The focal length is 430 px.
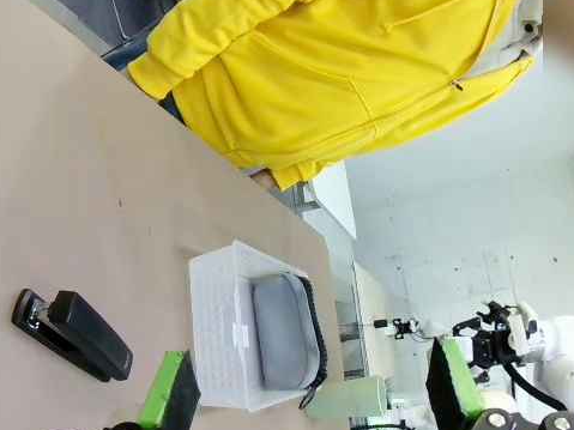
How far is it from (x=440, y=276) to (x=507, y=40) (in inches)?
109.42

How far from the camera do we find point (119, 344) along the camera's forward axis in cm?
34.6

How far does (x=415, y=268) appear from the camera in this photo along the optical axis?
325.3 centimetres

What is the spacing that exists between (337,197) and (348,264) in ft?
1.88

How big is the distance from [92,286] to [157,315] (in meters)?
0.11

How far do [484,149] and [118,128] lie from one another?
3.05 meters

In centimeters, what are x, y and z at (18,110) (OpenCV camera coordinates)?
(-24.5, -9.7, 33.9)

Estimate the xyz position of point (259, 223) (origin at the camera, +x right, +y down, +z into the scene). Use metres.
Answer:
(-0.052, 0.016, 0.825)

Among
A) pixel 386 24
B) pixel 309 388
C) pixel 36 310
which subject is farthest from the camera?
pixel 309 388

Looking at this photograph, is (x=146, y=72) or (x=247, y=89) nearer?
(x=146, y=72)

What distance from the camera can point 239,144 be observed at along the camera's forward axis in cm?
74.8

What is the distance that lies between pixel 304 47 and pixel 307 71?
38mm

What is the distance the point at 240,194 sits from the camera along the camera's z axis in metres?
0.77

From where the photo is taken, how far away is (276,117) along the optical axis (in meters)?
0.70

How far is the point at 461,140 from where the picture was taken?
9.552 ft

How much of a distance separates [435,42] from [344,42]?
137mm

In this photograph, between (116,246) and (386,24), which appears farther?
(386,24)

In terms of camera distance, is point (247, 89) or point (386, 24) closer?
point (386, 24)

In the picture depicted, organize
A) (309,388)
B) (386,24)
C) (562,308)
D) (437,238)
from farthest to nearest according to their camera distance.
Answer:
(437,238), (562,308), (309,388), (386,24)

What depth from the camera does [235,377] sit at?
0.49m

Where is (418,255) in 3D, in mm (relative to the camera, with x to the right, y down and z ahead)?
(1031, 315, 3291)

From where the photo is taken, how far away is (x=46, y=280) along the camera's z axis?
0.34 m

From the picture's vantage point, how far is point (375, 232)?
137.58 inches
